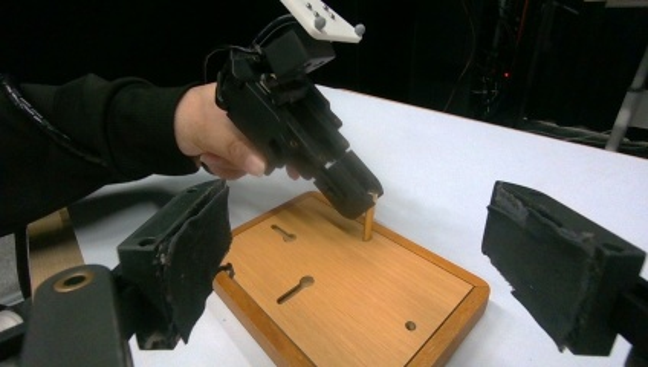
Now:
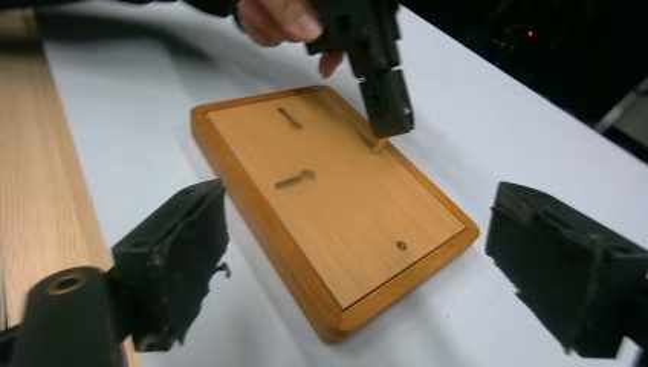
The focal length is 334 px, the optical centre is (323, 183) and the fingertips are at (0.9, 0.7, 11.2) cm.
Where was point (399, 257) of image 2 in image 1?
[410, 339]
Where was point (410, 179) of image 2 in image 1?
[406, 255]
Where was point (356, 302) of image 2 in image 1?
out of view
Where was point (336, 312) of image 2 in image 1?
out of view
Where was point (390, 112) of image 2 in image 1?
[349, 197]
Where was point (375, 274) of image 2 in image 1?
[388, 365]
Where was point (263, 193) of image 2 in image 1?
[267, 311]
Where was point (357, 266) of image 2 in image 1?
[368, 361]
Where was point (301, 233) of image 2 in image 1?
[308, 341]
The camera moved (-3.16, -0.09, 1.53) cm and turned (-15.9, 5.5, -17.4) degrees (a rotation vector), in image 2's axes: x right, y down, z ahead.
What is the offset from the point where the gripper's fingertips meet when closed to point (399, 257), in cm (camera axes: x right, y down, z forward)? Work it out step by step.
Match in image 1: (410, 339)
Lens distortion: small
Without the rotation = (410, 339) rotated by (15.9, -5.5, 17.4) degrees = (339, 248)
Parallax in x = 339 - 399 = -60 px
Pixels from centre = 339 - 323 = 16 px
Depth = (focal length · move right - pixels from centre · move ahead) / parallax = (334 · (-3.16) - 16 · 1.53) / (-60) = (-1055.44 - 24.48) / (-60) = -1079.92 / (-60) = 18.0 cm
Right of the camera = (x - centre x) · depth / focal length = (399 - 323) · 18.0 / 334 = 4.1 cm
Down from the camera = (y - centre y) · depth / focal length = (257 - 183) · 18.0 / 334 = 4.0 cm
Offset = (right, down, depth) - fingertips = (4.1, 4.0, 18.0) - (0.9, 0.7, 11.2) = (3.2, 3.3, 6.8) cm
If I closed now, would that point be between the fingertips? no
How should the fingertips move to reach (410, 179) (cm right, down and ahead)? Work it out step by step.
Match in image 1: (406, 255)
Lens distortion: small
Without the rotation = (406, 255) rotated by (15.9, -5.5, 17.4) degrees = (361, 178)
Parallax in x = 361 - 410 = -49 px
Pixels from centre = 361 - 323 = 38 px
Depth = (focal length · move right - pixels from centre · move ahead) / parallax = (334 · (-3.16) - 38 · 1.53) / (-49) = (-1055.44 - 58.14) / (-49) = -1113.58 / (-49) = 22.7 cm
Right of the camera = (x - centre x) · depth / focal length = (410 - 323) · 22.7 / 334 = 5.9 cm
Down from the camera = (y - centre y) · depth / focal length = (179 - 183) · 22.7 / 334 = -0.3 cm
Offset = (right, down, depth) - fingertips = (5.9, -0.3, 22.7) - (0.9, 0.7, 11.2) = (5.0, -1.0, 11.5) cm
If I closed now, would that point be between the fingertips? no
